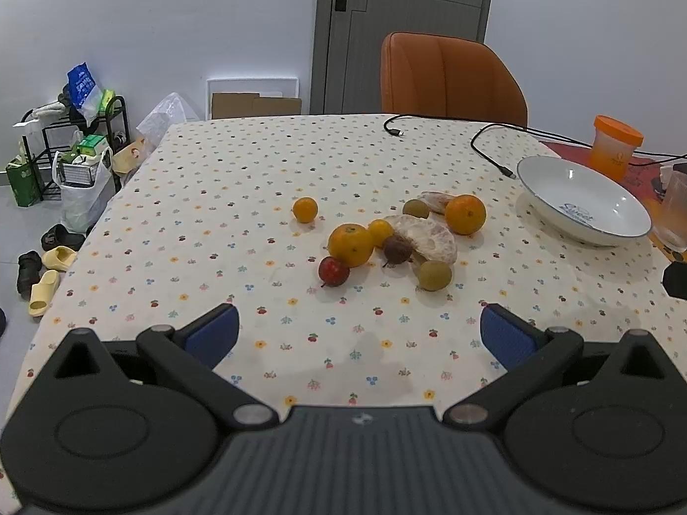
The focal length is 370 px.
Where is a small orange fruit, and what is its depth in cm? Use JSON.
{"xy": [465, 211], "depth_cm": 36.0}
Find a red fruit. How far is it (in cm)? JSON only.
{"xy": [334, 272], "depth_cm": 28.9}
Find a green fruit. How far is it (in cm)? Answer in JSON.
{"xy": [435, 274], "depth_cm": 29.7}
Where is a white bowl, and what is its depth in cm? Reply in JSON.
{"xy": [575, 198], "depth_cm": 47.2}
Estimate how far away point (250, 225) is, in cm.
35.7
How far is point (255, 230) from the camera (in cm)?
35.2
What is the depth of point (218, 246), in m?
0.323
